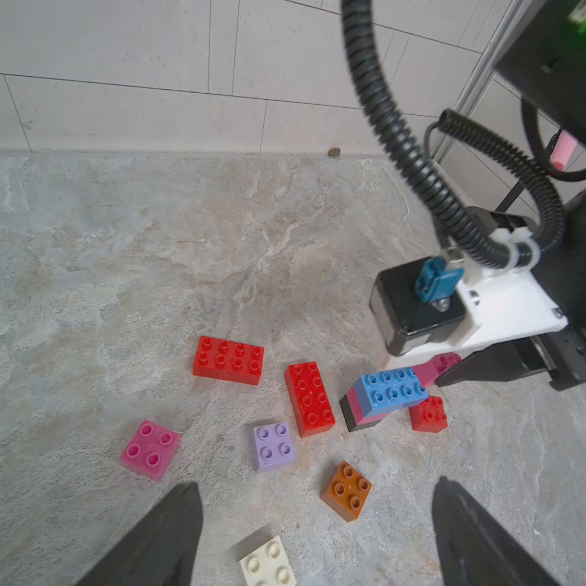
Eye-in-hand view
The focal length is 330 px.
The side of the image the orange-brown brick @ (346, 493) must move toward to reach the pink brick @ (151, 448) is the left.
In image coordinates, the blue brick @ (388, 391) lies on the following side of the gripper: right.
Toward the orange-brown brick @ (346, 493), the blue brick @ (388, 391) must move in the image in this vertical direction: down.
